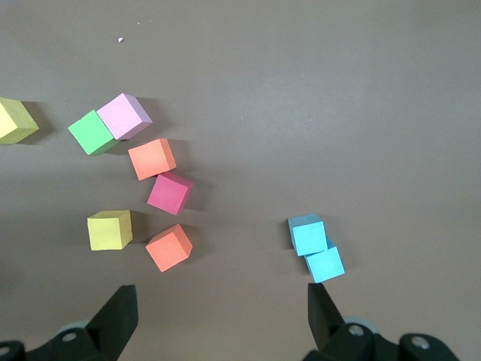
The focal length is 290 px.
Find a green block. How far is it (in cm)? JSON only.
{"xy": [94, 137], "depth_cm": 52.0}
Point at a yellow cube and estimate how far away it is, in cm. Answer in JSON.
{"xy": [109, 226], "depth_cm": 54.3}
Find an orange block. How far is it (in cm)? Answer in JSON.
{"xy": [170, 247], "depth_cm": 54.8}
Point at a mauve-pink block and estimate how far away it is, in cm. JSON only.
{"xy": [124, 116], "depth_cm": 51.2}
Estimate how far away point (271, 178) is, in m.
0.59
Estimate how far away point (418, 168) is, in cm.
58.8
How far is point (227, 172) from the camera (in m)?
0.59
